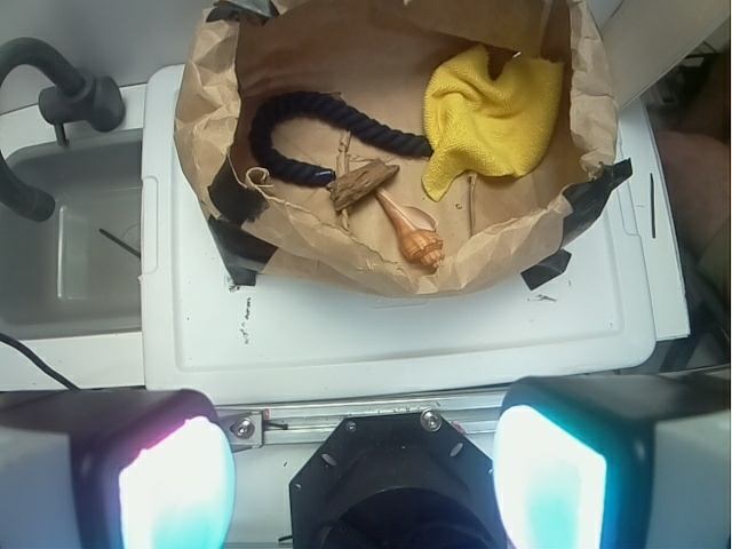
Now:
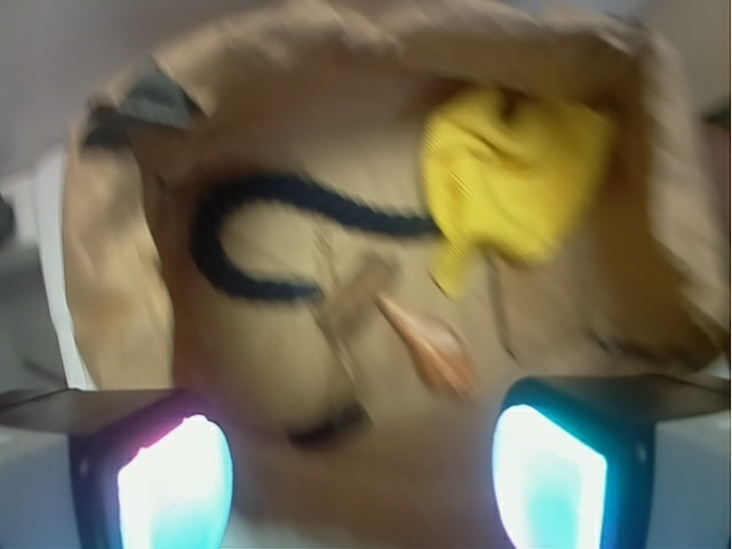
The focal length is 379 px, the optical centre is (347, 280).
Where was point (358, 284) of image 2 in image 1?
[365, 177]
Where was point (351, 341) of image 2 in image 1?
[353, 217]
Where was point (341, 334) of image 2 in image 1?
[346, 212]
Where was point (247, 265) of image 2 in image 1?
[286, 156]
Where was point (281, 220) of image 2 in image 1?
[318, 131]
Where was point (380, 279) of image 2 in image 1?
[381, 179]
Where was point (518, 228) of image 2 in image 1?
[491, 152]
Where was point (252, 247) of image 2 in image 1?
[292, 145]
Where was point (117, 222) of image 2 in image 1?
[219, 62]
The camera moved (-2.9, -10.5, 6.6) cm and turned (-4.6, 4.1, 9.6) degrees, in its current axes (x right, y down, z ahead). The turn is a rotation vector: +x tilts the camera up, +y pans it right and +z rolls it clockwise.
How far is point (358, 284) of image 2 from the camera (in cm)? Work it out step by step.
Same point in image 1: (365, 177)
Lens distortion: small
Corrected for the turn = (365, 177) rotated by (4.6, -4.1, -9.6) degrees = (318, 144)
Parallax in y = 144 − 284 = -140 px
Pixels from centre = 144 − 280 = -136 px
Depth = (focal length × move down − pixels from centre × move ahead) / parallax = (379 × (-10.5) − (-136) × 6.6) / (-140) = (-3979.5 − (-897.6)) / (-140) = -3081.9 / (-140) = 22.0 cm
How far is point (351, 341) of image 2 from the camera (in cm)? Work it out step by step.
Same point in image 1: (353, 217)
Lens distortion: small
Corrected for the turn = (353, 217) rotated by (4.6, -4.1, -9.6) degrees = (312, 187)
Parallax in y = 187 − 341 = -154 px
Pixels from centre = 187 − 280 = -93 px
Depth = (focal length × move down − pixels from centre × move ahead) / parallax = (379 × (-10.5) − (-93) × 6.6) / (-154) = (-3979.5 − (-613.8)) / (-154) = -3365.7 / (-154) = 21.9 cm
